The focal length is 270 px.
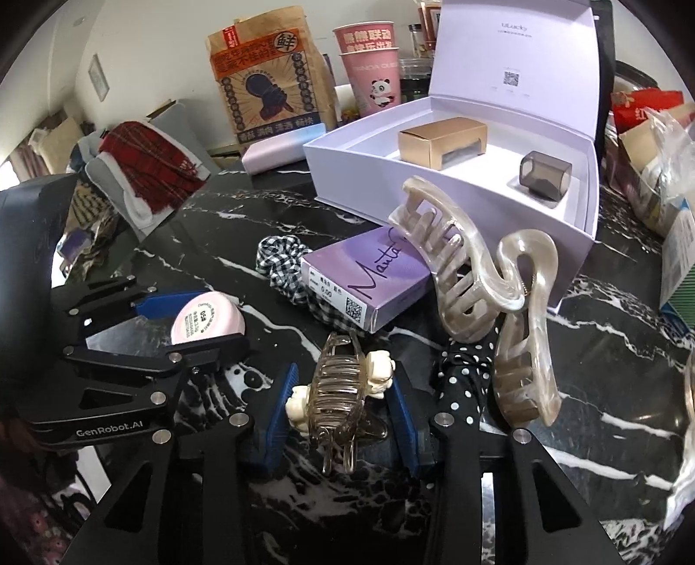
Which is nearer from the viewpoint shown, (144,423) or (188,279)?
(144,423)

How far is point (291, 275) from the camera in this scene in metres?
0.154

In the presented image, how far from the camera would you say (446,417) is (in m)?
0.074

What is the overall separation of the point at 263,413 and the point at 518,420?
103 mm

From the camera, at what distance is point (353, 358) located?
0.103m

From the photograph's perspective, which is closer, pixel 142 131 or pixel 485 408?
pixel 485 408

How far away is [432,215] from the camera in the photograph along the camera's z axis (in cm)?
11.7

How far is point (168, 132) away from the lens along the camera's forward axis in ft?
2.336

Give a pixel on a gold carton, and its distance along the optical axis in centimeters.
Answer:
[441, 141], 22.0 centimeters

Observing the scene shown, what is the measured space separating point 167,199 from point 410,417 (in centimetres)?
96.4

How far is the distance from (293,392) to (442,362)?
0.065 meters

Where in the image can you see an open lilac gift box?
(456,174)

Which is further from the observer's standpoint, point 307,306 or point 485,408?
point 307,306

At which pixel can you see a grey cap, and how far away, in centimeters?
(546,176), 17.5 centimeters

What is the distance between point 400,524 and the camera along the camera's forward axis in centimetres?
7.9

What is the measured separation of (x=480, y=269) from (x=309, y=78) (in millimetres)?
367

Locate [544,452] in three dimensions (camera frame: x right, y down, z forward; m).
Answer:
(0.059, 0.049, 0.051)

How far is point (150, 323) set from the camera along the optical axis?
19.0cm

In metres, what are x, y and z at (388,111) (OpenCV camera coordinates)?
(0.047, -0.193, 0.257)

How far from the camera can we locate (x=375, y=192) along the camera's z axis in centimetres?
18.7

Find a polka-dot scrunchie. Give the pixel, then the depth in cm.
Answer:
(461, 383), 9.6 cm
